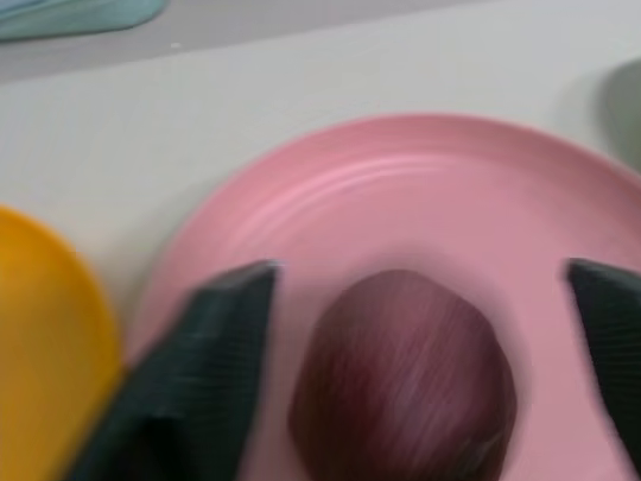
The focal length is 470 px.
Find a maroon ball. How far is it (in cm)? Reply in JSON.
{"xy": [405, 405], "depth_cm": 9.8}
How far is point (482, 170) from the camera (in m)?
0.207
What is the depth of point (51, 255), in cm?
16.4
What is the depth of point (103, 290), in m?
0.166
